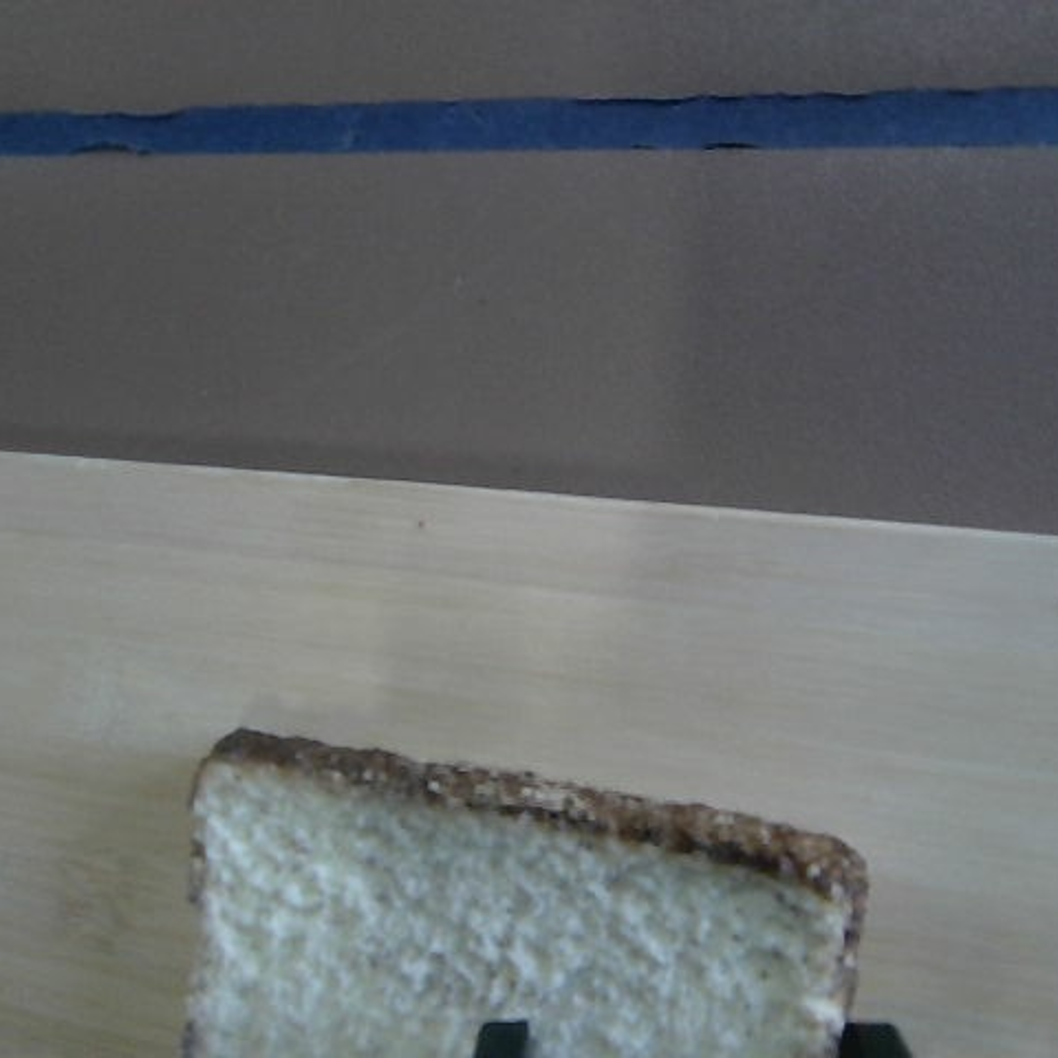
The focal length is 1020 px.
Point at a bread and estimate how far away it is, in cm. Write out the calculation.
Position in the image: (391, 902)
Opposite edges: (192, 893), (862, 911)
Span in pixels = sqrt((862 - 192)^2 + (911 - 893)^2) = 670 px
True span: about 10.9 cm
Distance from the camera = focal length * true span / span in pixels = 1020 * 10.9 / 670 = 16.6 cm
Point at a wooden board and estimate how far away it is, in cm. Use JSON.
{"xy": [1048, 728], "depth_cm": 15.4}
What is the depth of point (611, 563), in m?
0.175
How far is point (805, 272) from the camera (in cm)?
18.1
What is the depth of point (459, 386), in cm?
19.5
